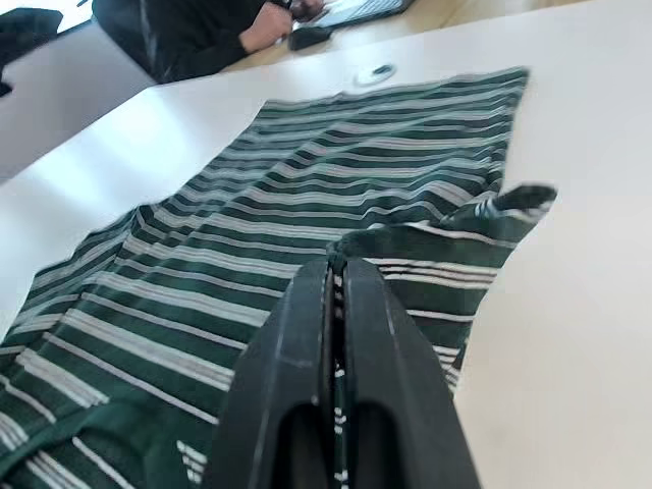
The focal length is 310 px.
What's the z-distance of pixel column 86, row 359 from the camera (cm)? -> 22.2 centimeters
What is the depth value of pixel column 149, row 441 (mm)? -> 168 millimeters
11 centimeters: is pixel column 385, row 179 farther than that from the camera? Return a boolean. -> true
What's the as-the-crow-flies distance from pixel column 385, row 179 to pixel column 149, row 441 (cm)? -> 22.7 centimeters
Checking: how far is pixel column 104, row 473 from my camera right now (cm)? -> 16.2 centimeters
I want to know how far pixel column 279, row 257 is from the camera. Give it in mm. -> 228 millimeters
